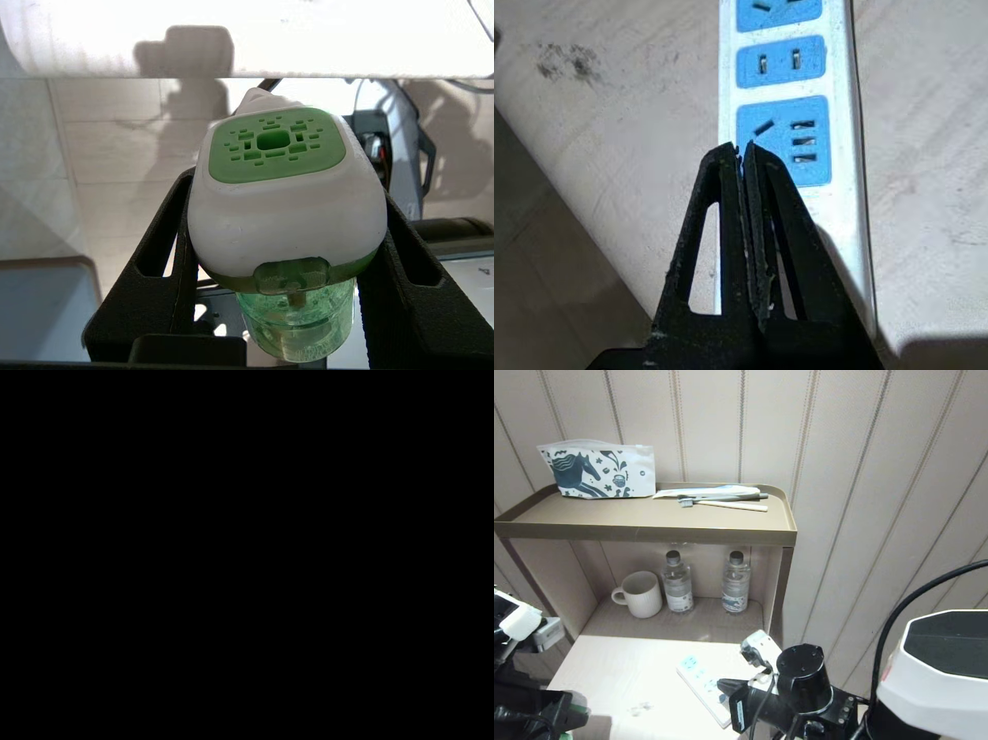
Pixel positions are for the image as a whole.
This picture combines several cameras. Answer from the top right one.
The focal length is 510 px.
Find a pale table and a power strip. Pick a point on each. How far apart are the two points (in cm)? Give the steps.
Pale table: at (978, 153), depth ~ 18.4 cm
Power strip: at (791, 90), depth ~ 18.8 cm
Offset in the image plane ~ 7.1 cm
Depth offset = 18.8 - 18.4 = 0.4 cm
Straight-line distance = sqrt(offset in the image plane**2 + depth offset**2) = sqrt(7.1**2 + 0.4**2) = 7.1 cm
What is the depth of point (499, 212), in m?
1.299
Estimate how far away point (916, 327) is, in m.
0.172
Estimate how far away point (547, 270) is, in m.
1.172
